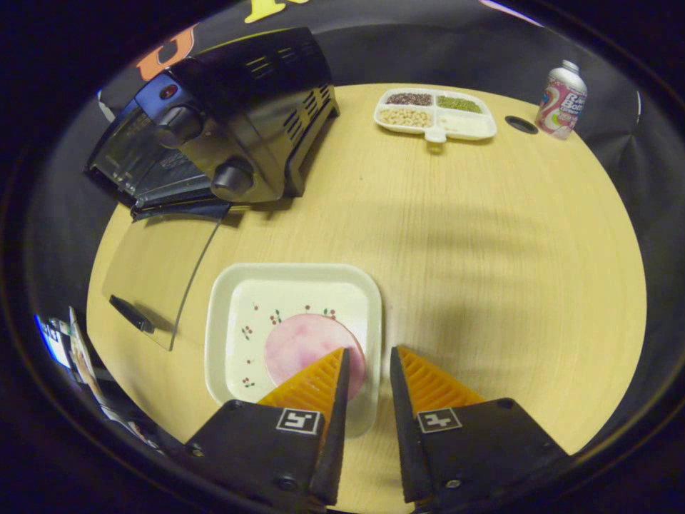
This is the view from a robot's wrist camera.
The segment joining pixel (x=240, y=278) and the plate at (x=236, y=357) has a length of 83 millimeters.
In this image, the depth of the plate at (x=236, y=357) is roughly 172 millimeters.
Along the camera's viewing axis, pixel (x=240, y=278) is 198 millimeters out.
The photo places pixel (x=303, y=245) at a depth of 202 millimeters.
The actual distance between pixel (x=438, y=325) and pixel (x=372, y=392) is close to 72 millimeters.
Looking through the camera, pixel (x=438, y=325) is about 145 millimeters away.
